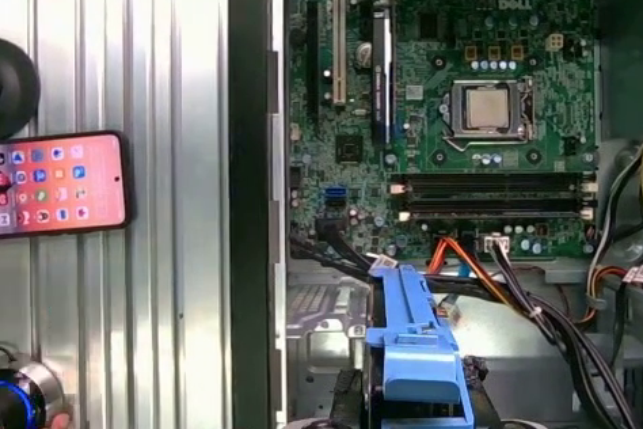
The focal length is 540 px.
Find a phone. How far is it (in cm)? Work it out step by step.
Position in the image: (53, 183)
Opposite edges: (30, 138), (37, 234)
Size in the image = sqrt((37 - 30)^2 + (234 - 138)^2) = 96 px
Physical size: about 7.7 cm
Distance from the camera = focal length * physical size / size in the image = 540 * 7.7 / 96 = 43.3 cm
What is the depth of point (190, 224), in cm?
44.0
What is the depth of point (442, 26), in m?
0.42
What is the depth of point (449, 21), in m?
0.42
